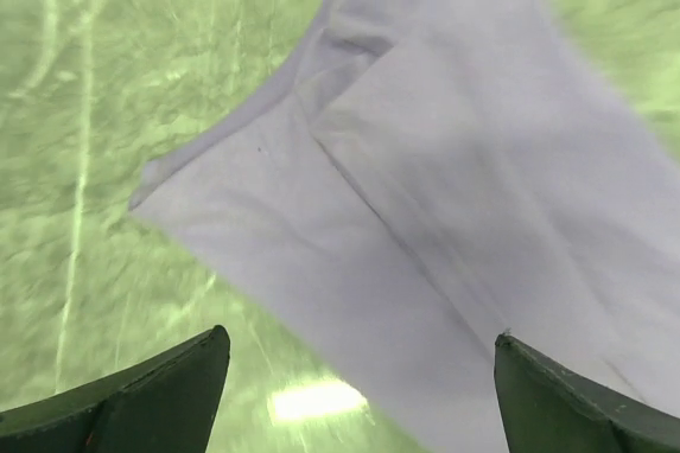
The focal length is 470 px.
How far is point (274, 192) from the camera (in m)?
0.266
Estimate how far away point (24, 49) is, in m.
0.251
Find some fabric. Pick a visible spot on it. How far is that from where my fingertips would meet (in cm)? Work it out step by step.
Where the fingertips would meet: pixel (359, 342), depth ≈ 14.9 cm
Fabric: pixel (433, 184), depth ≈ 26.7 cm
Ahead = object depth − fingertip depth = 26.7 − 14.9 = 11.8 cm
Right of the fingertips ≈ 3.8 cm
Down from the fingertips ≈ -7.7 cm
Total distance = √(ahead² + right² + down²) = √(11.8² + 3.8² + (-7.7)²) = 14.6 cm
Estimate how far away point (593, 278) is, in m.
0.275
